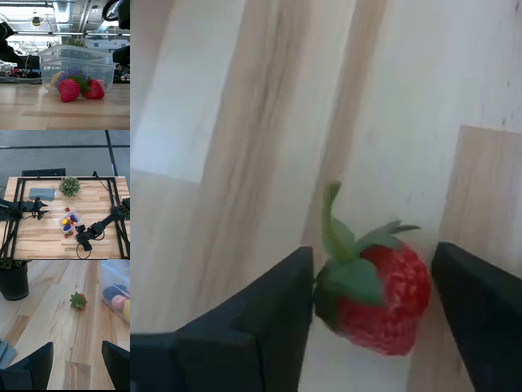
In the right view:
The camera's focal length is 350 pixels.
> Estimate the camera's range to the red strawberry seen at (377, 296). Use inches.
Approx. 3.5in
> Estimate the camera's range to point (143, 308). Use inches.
Approx. 5.1in
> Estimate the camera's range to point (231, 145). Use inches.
Approx. 5.0in
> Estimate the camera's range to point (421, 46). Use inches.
Approx. 4.5in
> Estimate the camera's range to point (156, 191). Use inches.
Approx. 5.2in
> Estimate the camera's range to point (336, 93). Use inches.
Approx. 4.7in
